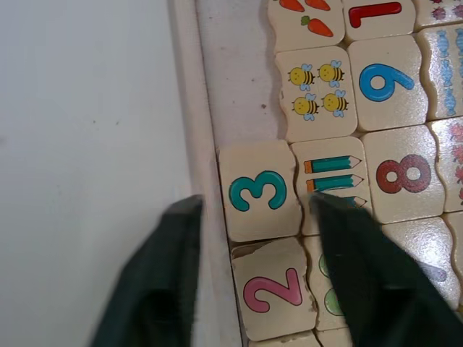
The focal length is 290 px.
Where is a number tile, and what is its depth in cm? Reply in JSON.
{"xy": [277, 303], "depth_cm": 10.7}
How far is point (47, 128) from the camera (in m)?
0.113
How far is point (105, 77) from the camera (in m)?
0.113
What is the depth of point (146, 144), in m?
0.113
